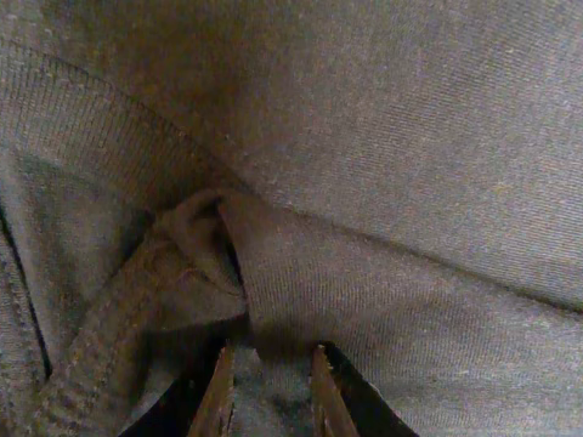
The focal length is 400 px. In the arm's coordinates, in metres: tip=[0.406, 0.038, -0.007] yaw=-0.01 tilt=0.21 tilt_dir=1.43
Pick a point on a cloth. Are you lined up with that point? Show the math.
Cloth: pixel (420, 137)
Going straight down, the gripper lands at: (270, 358)
Gap right in the image ~ 0.031 m
Gap up in the image ~ 0.052 m
Image right, in the arm's axes = (cos(yaw), sin(yaw)) = (cos(-0.01), sin(-0.01)) = (1.000, -0.010)
Image up, in the arm's axes = (-sin(yaw), cos(yaw)) = (0.010, 1.000)
Move = gap right * image right + gap up * image up = 0.031 * (1.000, -0.010) + 0.052 * (0.010, 1.000) = (0.032, 0.052) m
New position = tip + move = (0.406, 0.038) + (0.032, 0.052) = (0.438, 0.090) m
Distance to move = sqrt(0.032**2 + 0.052**2) = 0.061 m
Lined up (within 0.02 m)? 0.061 >= 0.02, so no
